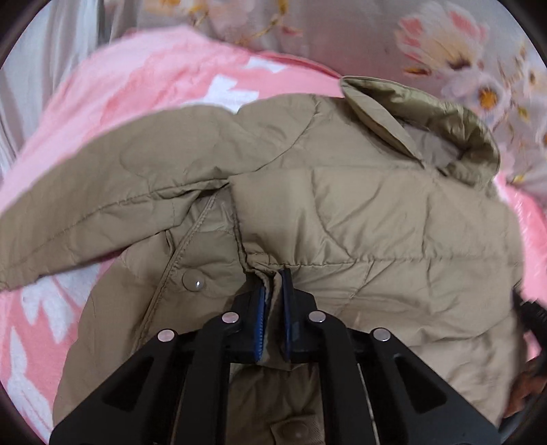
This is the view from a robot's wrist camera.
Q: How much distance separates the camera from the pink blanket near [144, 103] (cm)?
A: ~23.1 centimetres
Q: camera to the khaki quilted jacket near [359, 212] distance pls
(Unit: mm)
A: ~123 millimetres
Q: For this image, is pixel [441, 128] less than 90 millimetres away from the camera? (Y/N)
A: N
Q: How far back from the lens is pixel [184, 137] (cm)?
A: ~15.2 centimetres
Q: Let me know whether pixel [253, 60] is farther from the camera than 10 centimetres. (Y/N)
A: Y
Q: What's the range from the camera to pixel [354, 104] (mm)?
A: ~200 millimetres
